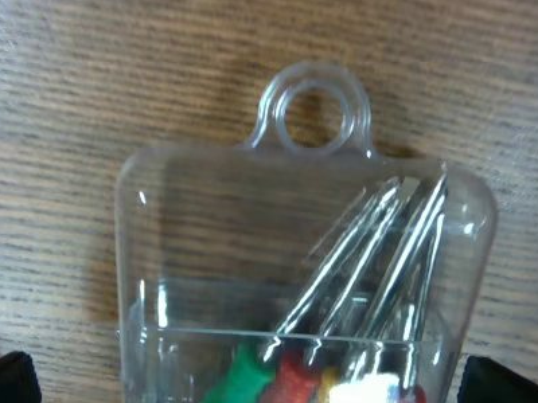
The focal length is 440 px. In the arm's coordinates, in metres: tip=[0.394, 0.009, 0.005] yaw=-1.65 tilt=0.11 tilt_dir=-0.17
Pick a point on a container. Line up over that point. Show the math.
Container: pixel (258, 384)
Spot straight below the gripper: (249, 356)
Error right in the picture ~ 0.003 m
Error up in the picture ~ -0.007 m
Picture right, in the arm's axes = (cos(yaw), sin(yaw)) = (cos(-1.65), sin(-1.65)) = (-0.079, -0.997)
Picture up, in the arm's axes = (-sin(yaw), cos(yaw)) = (0.997, -0.079)
Move = error right * picture right + error up * picture up = 0.003 * (-0.079, -0.997) + (-0.007) * (0.997, -0.079) = (-0.007, -0.002) m
New position = tip + move = (0.394, 0.009) + (-0.007, -0.002) = (0.387, 0.007) m
Distance to move = sqrt((-0.007)**2 + (-0.002)**2) = 0.007 m
Lined up before moving (within 0.02 m)? 0.007 < 0.02, so yes
